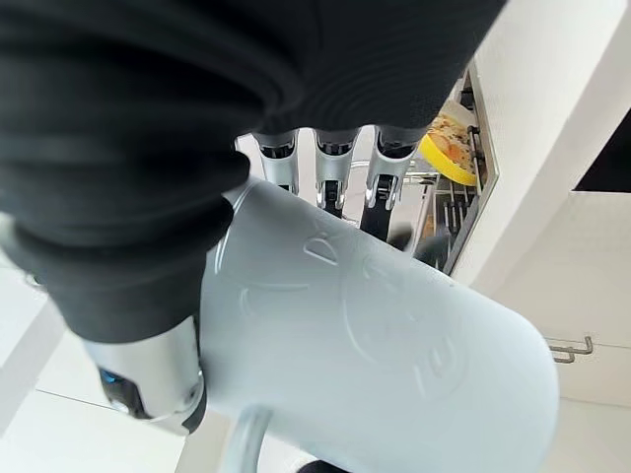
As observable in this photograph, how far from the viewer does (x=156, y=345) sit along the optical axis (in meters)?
0.069

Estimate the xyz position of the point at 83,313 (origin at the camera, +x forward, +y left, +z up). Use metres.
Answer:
(0.061, 0.042, -0.012)

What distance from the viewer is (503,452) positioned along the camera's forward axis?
9.8 centimetres

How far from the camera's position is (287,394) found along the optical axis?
90 mm

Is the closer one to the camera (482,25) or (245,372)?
(482,25)

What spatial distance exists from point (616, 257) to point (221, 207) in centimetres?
55.4

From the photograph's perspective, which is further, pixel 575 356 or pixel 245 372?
pixel 575 356

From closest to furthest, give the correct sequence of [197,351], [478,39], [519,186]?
[478,39]
[197,351]
[519,186]

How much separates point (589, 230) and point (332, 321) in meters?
0.449

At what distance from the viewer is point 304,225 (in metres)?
0.101

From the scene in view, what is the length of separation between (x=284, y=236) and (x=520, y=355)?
0.295 feet

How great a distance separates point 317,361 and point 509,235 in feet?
1.246

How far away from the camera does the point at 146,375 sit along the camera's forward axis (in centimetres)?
7.1

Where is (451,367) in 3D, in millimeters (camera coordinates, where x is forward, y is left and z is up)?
(97, -47, -36)

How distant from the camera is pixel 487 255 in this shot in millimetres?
426

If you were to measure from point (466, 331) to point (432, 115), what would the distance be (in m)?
0.068

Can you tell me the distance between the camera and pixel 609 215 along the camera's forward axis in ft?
1.140

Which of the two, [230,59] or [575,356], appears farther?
[575,356]

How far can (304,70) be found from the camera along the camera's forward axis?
59 millimetres

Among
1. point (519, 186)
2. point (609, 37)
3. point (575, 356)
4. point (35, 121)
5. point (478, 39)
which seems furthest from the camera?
point (575, 356)

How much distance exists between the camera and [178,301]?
0.219 ft

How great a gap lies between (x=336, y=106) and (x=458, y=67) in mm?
28

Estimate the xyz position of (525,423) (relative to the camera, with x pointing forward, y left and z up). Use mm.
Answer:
(100, -74, -56)
